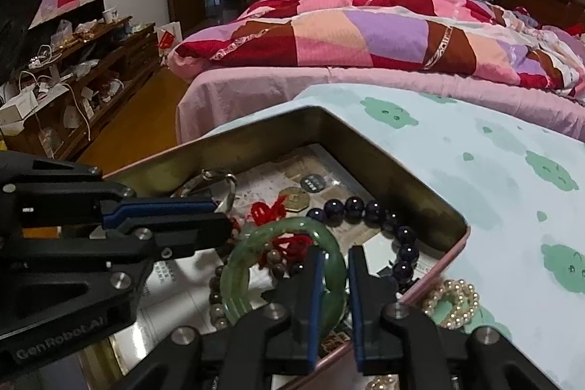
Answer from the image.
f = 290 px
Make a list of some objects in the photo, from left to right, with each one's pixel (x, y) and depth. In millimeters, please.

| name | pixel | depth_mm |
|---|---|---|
| red knotted cord | [293, 248] | 161 |
| dark bead bracelet | [354, 210] | 195 |

